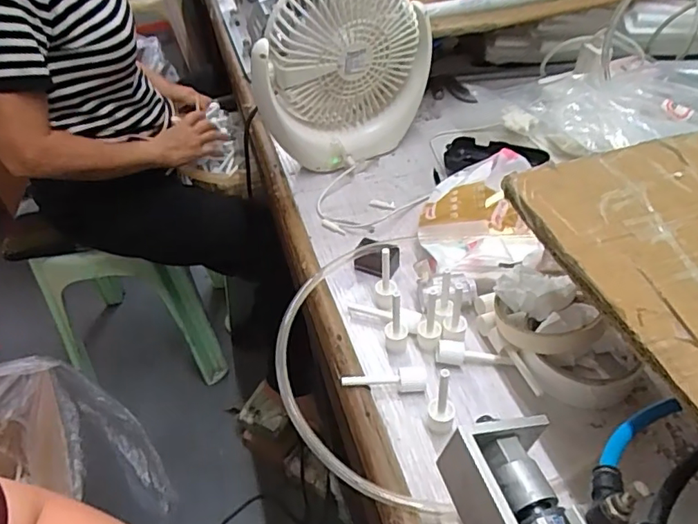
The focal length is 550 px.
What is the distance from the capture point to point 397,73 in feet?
2.035

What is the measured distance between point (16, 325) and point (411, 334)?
1.446 m

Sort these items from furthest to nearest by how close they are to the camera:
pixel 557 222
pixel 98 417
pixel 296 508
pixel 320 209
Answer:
pixel 296 508 → pixel 98 417 → pixel 320 209 → pixel 557 222

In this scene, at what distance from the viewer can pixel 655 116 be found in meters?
0.584

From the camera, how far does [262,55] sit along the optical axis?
547 millimetres

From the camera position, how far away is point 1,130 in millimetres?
692

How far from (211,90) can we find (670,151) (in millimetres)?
974

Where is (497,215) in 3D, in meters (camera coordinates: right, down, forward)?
(0.144, -0.046, 0.536)

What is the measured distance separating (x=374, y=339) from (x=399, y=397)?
0.200ft

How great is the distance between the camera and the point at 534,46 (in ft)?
2.612

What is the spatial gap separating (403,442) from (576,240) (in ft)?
0.614

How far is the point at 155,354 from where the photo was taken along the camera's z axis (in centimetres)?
144.2

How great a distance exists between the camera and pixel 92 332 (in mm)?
1481

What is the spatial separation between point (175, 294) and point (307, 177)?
58.1 cm

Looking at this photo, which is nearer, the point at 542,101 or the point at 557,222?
the point at 557,222

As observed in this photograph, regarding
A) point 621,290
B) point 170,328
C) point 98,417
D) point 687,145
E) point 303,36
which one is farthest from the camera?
point 170,328

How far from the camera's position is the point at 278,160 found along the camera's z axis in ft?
2.217

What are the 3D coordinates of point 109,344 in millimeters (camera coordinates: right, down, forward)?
(-638, 219, 1466)

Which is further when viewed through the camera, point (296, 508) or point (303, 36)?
point (296, 508)

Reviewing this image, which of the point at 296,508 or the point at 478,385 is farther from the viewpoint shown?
the point at 296,508

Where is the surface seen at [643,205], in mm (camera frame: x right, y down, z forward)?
(192, -37, 364)

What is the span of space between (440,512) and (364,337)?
0.160 m

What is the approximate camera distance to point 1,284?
153.2 centimetres
